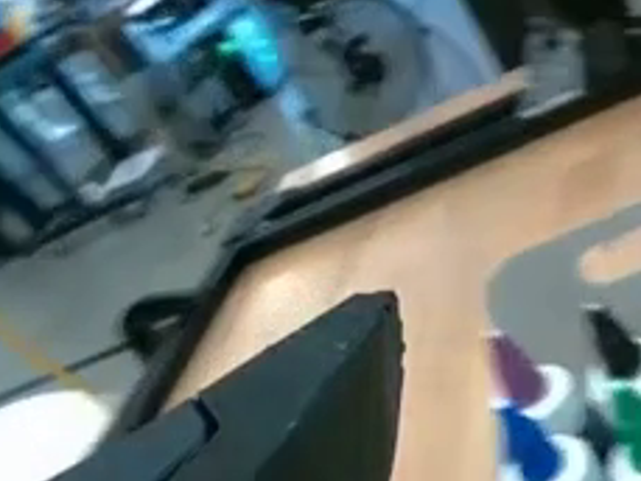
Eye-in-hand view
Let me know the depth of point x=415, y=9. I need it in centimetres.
Somewhere near 343.8 cm.
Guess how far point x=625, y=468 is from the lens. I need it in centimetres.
Roughly 23.4 cm from the viewpoint.
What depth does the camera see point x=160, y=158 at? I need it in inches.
It's about 181.6 in away.
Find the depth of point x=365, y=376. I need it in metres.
0.092 m, roughly.
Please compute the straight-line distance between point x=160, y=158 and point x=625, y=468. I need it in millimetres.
That's roughly 4477 mm.
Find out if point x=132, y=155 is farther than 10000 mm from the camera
no
